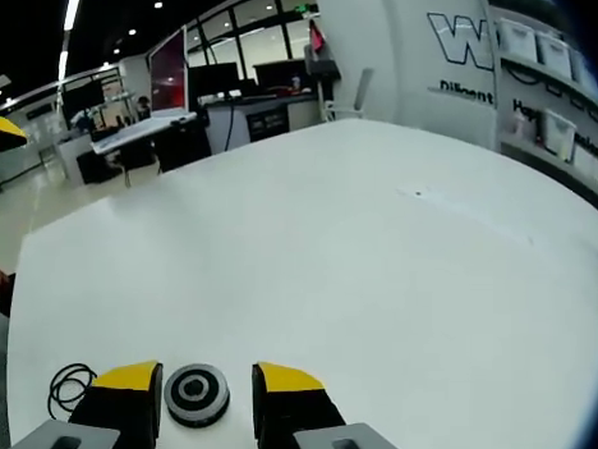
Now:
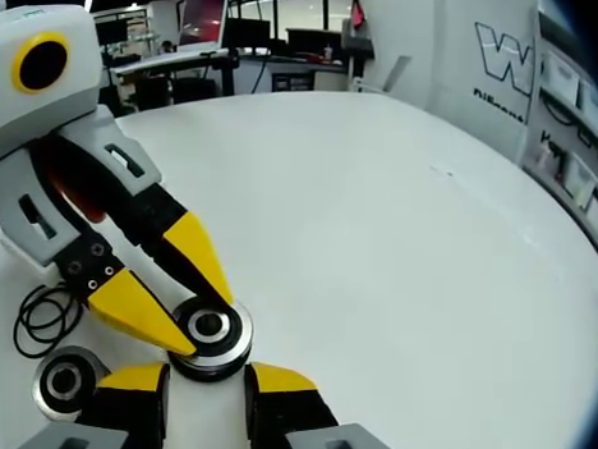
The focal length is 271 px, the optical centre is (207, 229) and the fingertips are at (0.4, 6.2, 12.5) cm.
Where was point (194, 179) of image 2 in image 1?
[184, 252]
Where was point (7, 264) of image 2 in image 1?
[30, 348]
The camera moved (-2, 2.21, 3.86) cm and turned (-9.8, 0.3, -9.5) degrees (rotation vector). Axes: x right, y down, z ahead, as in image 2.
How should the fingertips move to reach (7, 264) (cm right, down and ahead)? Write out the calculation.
Same point in image 1: (30, 348)
Lens distortion: too large to triangulate
Depth: about 18.7 cm
Right of the camera: about -17.5 cm
Down from the camera: about 3.0 cm
From the fingertips = (right, down, depth) - fingertips = (-17.5, 3.0, 18.7) - (0.4, 6.2, 12.5) = (-17.9, -3.2, 6.2) cm
Would closing now pinch that exact spot? no
